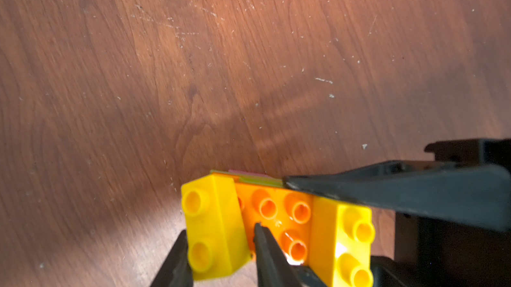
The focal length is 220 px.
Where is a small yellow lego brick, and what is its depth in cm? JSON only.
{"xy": [218, 252], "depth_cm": 7.2}
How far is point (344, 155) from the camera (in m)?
0.195
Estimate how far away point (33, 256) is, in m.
0.131
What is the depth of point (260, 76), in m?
0.180
